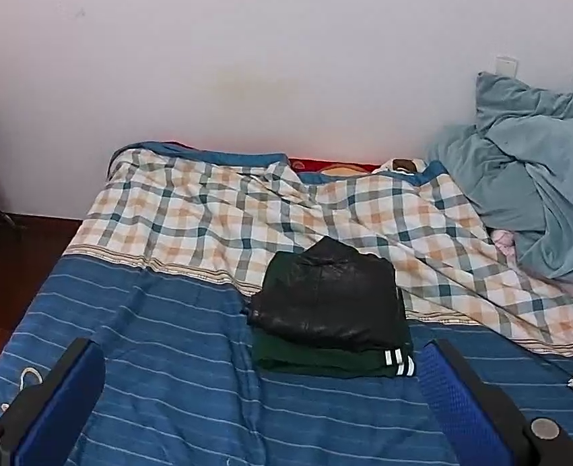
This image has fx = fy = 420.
I want to know how far the surface at (5, 114) is from the camera. 5.4 feet or so.
What's the depth to the folded black leather-look garment? Around 3.0 feet.
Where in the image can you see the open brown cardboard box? I can't spot any open brown cardboard box.
How much distance lies between the surface at (46, 87) and the surface at (485, 9), point to point? About 6.0 feet.
